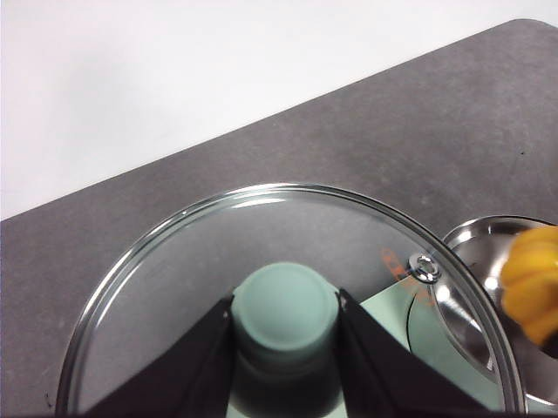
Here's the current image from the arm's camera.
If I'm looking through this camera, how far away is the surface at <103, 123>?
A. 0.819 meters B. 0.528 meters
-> B.
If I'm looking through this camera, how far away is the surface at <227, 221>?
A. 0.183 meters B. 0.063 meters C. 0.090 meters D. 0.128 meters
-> A.
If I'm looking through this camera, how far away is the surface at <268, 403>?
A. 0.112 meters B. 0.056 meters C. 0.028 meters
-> A.
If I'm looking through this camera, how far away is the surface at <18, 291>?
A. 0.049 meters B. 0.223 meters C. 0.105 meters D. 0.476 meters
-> D.
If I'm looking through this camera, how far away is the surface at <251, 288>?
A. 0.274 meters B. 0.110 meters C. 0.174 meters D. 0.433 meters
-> B.
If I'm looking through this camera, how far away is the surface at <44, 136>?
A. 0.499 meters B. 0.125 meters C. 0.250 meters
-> A.
